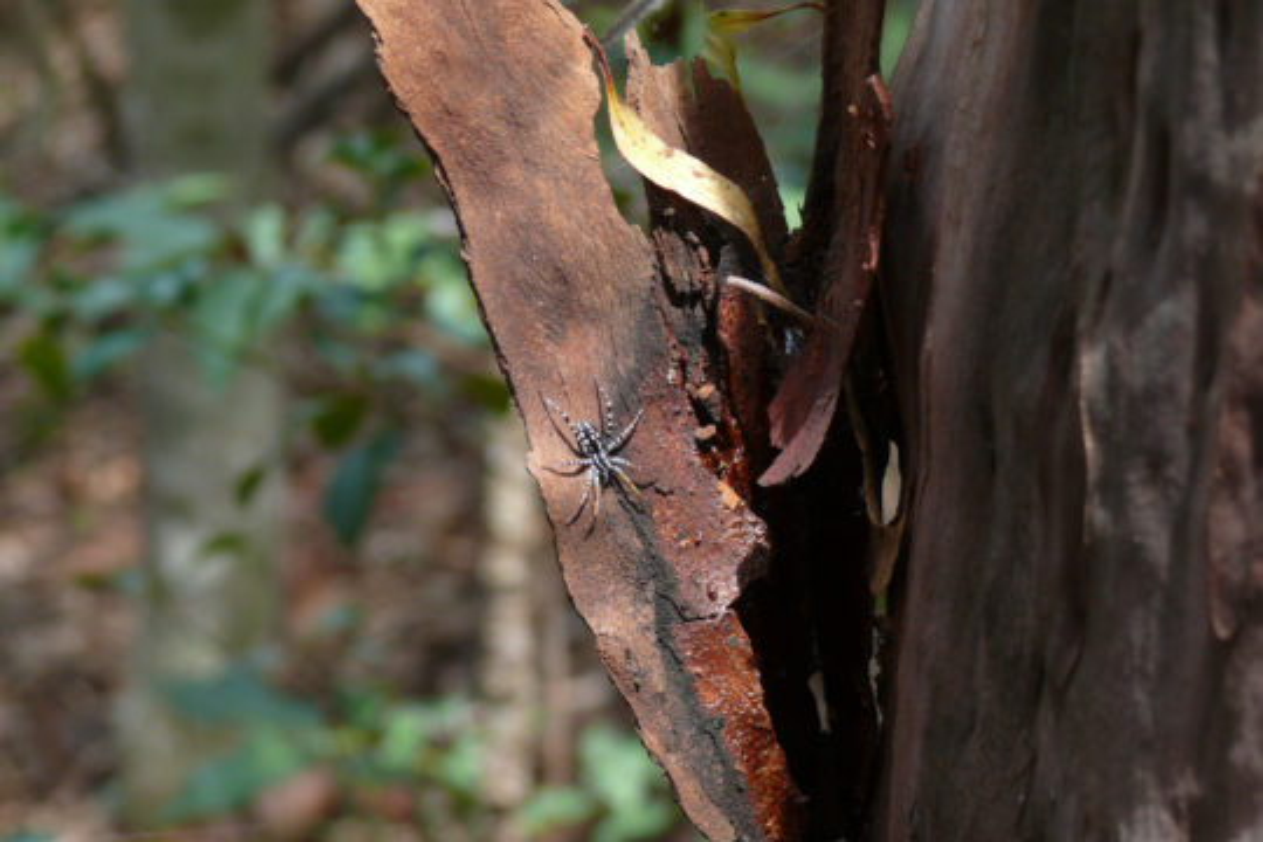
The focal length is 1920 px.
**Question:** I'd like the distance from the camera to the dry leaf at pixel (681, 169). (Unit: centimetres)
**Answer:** Looks like 33.7 centimeters.

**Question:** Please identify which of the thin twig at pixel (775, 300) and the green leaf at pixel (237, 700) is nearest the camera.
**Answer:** the thin twig

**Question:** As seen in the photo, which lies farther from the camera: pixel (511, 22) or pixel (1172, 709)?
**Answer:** It's pixel (511, 22).

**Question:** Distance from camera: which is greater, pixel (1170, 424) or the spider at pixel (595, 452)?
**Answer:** That would be the spider at pixel (595, 452).

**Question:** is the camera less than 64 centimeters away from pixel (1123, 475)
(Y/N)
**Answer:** Y.

